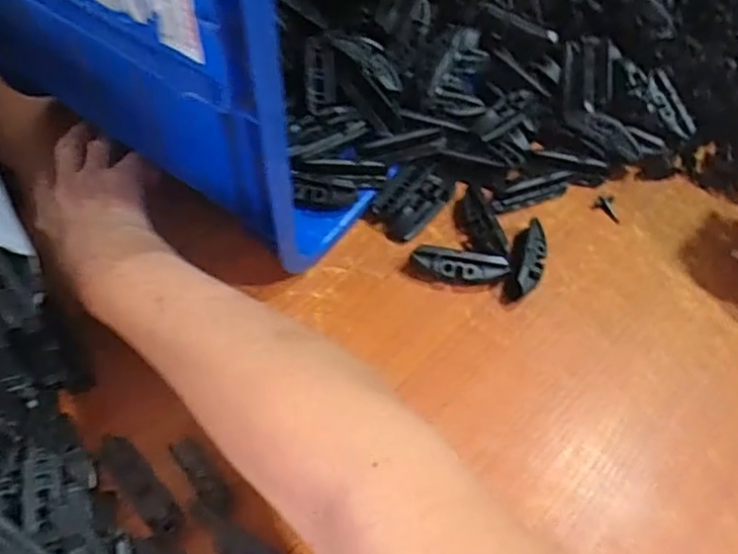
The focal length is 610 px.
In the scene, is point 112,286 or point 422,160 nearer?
point 112,286

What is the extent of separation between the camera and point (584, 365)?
415 millimetres

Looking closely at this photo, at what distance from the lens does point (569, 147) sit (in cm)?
50.1

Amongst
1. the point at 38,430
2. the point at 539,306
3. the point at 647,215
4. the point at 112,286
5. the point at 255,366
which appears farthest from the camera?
the point at 647,215

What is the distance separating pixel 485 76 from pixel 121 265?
0.354 meters

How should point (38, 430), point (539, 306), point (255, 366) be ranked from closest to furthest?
point (255, 366) → point (38, 430) → point (539, 306)

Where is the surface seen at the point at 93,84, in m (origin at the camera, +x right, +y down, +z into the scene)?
(-0.188, -0.131, 0.413)

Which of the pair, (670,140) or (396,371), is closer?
(396,371)

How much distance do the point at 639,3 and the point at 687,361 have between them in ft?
1.044

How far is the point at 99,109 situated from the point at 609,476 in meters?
0.420

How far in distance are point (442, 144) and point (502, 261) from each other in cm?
11.2

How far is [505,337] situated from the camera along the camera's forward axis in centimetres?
42.3

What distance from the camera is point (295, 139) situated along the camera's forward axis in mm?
453

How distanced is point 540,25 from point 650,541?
417mm

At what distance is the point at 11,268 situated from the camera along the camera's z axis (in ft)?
1.054

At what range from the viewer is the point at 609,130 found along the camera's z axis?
0.499m

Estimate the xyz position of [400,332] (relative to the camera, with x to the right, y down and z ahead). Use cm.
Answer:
(2.1, 3.8, 41.7)

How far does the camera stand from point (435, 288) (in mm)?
441

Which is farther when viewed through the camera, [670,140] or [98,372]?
[670,140]

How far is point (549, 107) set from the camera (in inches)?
20.67

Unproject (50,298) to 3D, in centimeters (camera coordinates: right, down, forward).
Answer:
(-20.0, 1.3, 38.0)

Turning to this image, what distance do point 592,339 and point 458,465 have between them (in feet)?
0.793

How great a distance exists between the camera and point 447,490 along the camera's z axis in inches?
8.17
